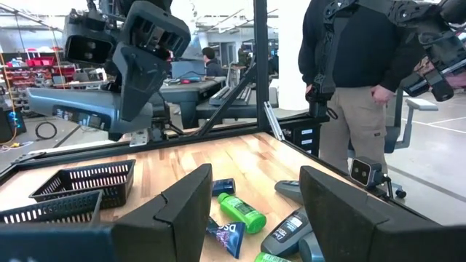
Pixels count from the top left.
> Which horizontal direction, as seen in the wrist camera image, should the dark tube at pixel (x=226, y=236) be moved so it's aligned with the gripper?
Right
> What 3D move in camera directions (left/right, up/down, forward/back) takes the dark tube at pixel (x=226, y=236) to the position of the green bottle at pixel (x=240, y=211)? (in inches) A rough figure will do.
Right by 1 inch, up by 1 inch and forward by 2 inches
